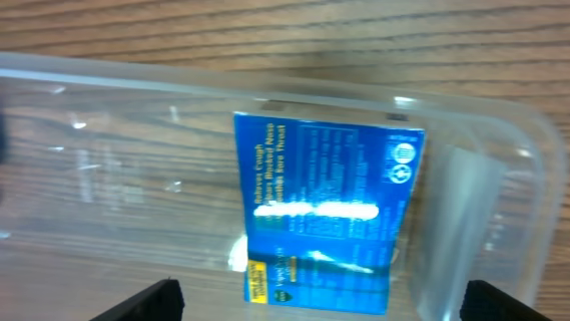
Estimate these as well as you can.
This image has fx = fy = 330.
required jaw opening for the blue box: 2.9 inches
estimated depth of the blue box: 5.7 inches
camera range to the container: 8.2 inches
